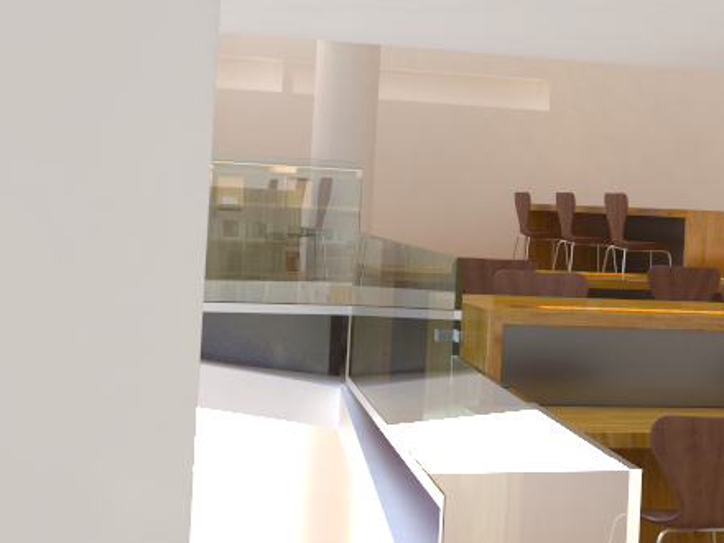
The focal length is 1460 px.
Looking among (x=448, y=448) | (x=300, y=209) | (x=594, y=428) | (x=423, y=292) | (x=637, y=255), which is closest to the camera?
(x=594, y=428)

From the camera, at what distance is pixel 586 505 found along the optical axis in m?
3.07

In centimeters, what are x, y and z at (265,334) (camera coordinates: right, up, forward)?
(-51, -34, 804)

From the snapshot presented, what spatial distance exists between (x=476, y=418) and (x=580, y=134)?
7903 mm

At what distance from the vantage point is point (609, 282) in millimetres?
7362

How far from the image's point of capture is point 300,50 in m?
11.5

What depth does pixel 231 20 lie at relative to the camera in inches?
99.4

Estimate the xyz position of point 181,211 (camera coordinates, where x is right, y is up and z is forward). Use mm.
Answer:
(-143, 49, 1182)

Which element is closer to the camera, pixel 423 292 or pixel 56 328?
pixel 56 328

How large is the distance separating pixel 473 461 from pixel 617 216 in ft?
15.4

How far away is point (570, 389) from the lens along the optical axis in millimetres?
4853

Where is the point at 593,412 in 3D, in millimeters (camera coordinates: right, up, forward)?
(749, -455, 4724)

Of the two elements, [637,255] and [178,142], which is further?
[637,255]

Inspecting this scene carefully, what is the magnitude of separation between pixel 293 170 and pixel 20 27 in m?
6.63

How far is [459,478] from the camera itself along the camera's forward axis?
14.9 ft

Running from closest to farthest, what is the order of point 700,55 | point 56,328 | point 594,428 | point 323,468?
point 56,328, point 700,55, point 594,428, point 323,468

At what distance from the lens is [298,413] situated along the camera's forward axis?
309 inches

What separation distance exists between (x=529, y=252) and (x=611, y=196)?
2526 mm

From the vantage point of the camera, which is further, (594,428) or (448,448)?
(448,448)

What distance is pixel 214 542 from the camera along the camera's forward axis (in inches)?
455

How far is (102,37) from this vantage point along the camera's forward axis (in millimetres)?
1164

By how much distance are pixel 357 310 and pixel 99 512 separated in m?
6.40

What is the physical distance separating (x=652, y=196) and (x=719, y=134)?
2.67 ft
